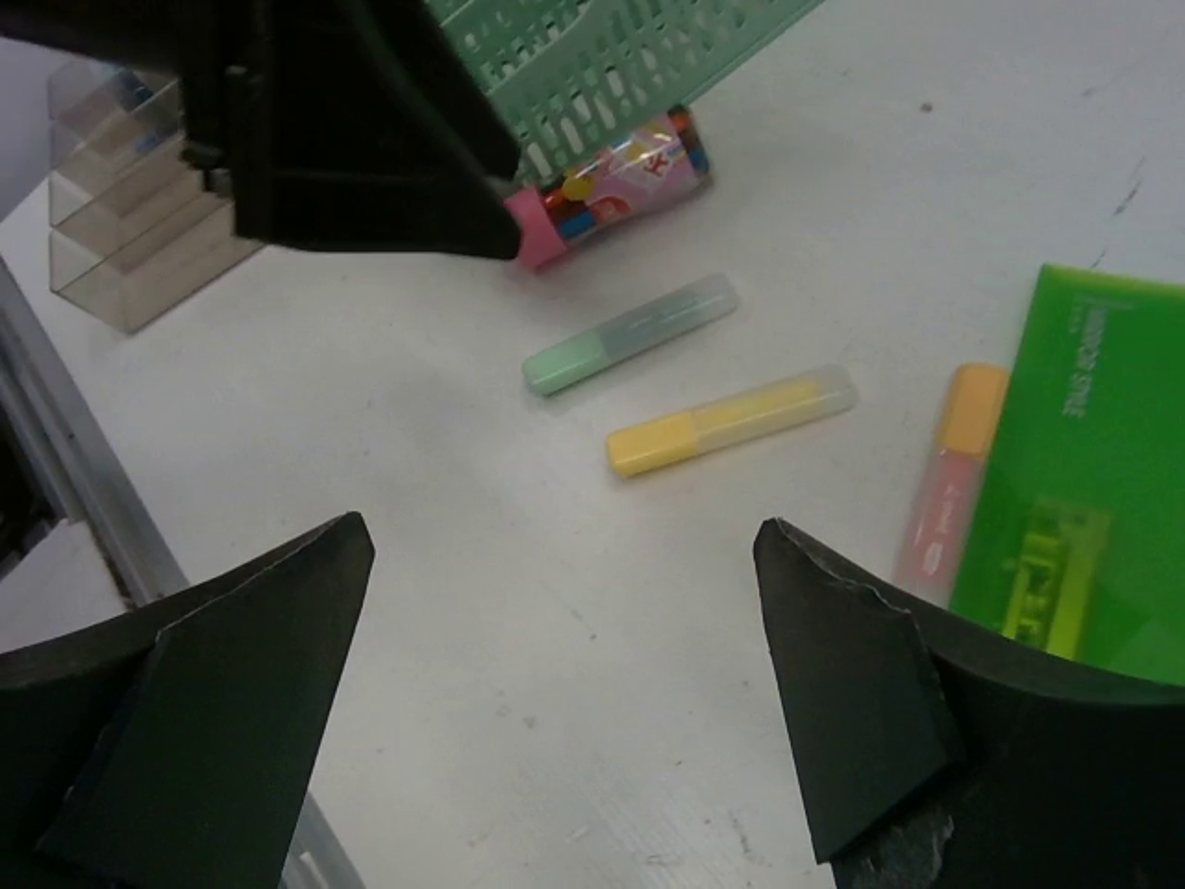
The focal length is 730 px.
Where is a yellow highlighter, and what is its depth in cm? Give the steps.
Pixel: (821, 393)
Opposite edges: (610, 458), (851, 383)
Size in the image = √((851 − 610)² + (458 − 383)²) = 252 px
Actual size ≈ 11.7 cm
Depth = focal length × actual size / size in the image = 730 × 11.7 / 252 = 33.9 cm
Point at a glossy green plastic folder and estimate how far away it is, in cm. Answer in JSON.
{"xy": [1071, 569], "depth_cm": 27.4}
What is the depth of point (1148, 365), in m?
0.29
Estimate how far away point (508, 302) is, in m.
0.44
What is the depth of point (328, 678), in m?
0.13
